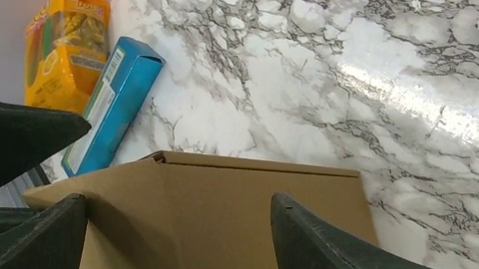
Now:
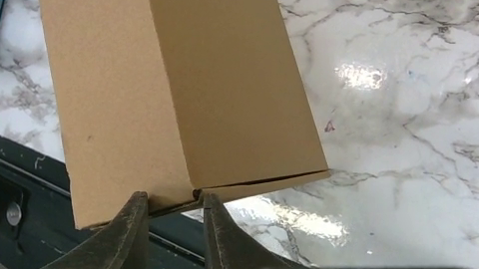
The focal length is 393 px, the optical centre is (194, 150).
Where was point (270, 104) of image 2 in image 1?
out of view
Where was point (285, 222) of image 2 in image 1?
out of view
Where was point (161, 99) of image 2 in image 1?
out of view
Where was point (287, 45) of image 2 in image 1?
out of view
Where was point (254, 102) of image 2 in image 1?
out of view
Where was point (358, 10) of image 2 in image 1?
out of view
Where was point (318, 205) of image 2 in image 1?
out of view
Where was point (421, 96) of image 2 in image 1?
out of view
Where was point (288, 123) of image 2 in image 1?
out of view
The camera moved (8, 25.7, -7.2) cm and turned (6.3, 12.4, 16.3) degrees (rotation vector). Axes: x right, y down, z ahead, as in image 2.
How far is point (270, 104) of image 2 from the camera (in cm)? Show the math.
In image 1: out of view, so can't triangulate
Estimated depth ≈ 23.1 cm
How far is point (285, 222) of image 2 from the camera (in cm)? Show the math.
In image 1: out of view, so can't triangulate
Estimated depth ≈ 31.2 cm
